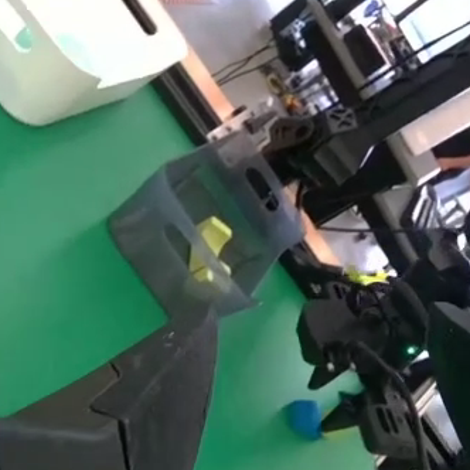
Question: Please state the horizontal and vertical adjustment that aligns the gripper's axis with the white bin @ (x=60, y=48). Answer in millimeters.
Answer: Go 161 mm to the left and 76 mm up.

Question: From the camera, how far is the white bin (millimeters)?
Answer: 310 mm or so.

